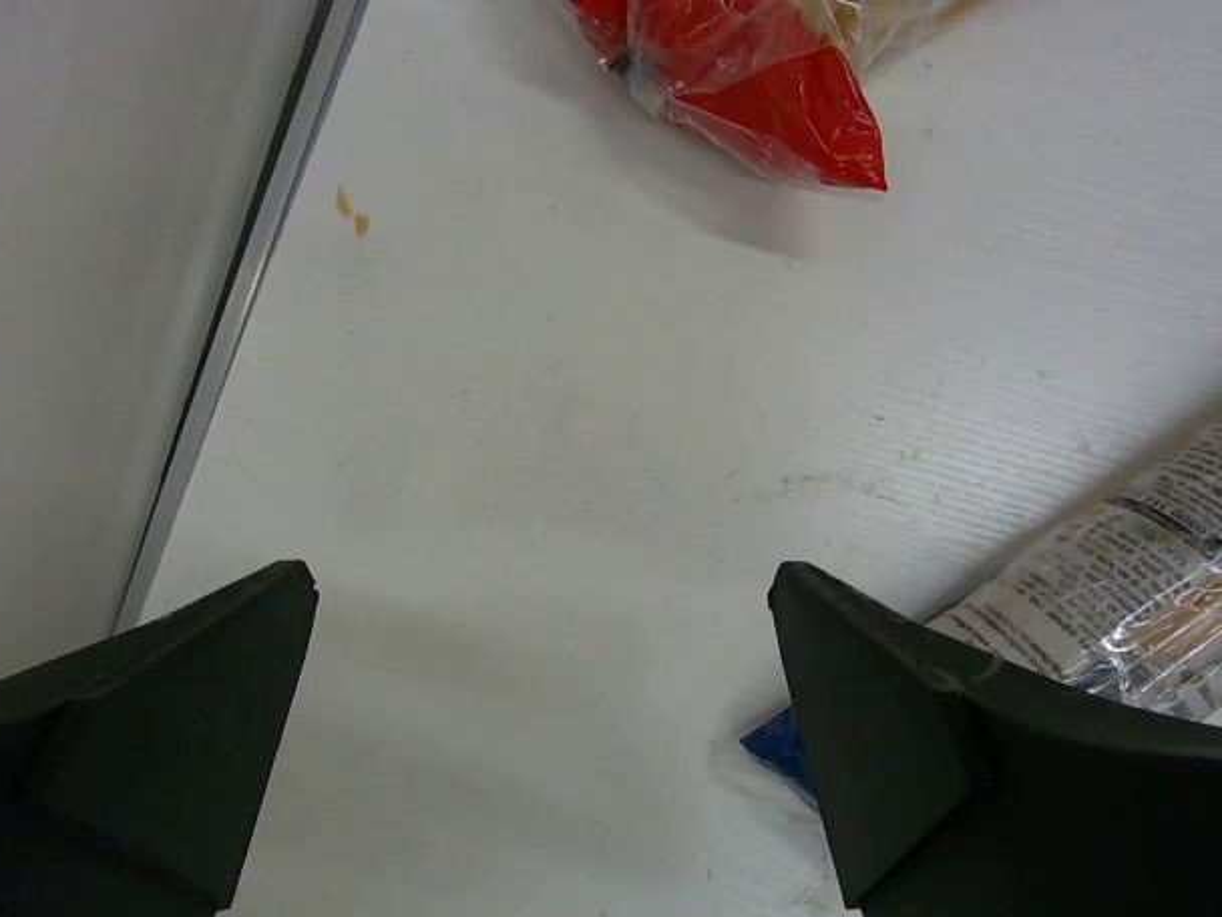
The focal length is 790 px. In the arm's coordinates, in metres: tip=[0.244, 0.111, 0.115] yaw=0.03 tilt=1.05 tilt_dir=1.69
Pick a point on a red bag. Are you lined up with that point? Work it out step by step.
Red bag: at (736, 71)
Spot straight below the gripper: (614, 594)
Gap right in the image ≈ 0.042 m
Gap up in the image ≈ 0.143 m
Image right, in the arm's axes = (cos(yaw), sin(yaw)) = (cos(0.03), sin(0.03)) = (1.000, 0.030)
Image up, in the arm's axes = (-sin(yaw), cos(yaw)) = (-0.030, 1.000)
Move = gap right · image right + gap up · image up = 0.042 · (1.000, 0.030) + 0.143 · (-0.030, 1.000) = (0.038, 0.144) m
New position = tip + move = (0.244, 0.111) + (0.038, 0.144) = (0.282, 0.255) m
Length of the move = √(0.038² + 0.144²) = 0.149 m
Lined up (within 0.02 m)? 0.149 ≥ 0.02, so no
